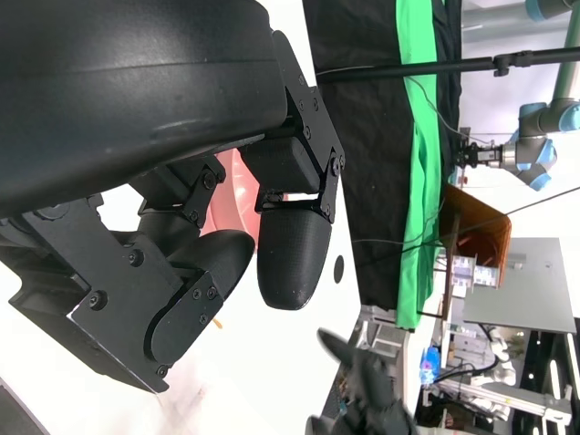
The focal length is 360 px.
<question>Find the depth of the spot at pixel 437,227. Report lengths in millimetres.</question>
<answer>1120 millimetres or so.</answer>
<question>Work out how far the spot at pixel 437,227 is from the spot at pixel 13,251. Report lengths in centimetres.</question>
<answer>I get 116.6 centimetres.</answer>
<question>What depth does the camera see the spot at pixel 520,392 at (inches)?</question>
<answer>It's roughly 84.9 inches from the lens.</answer>
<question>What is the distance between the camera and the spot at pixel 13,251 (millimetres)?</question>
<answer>Approximately 74 millimetres.</answer>
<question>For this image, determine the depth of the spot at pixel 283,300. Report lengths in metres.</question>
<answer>Around 0.132 metres.</answer>
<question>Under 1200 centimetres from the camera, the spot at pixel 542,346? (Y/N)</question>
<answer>Y</answer>
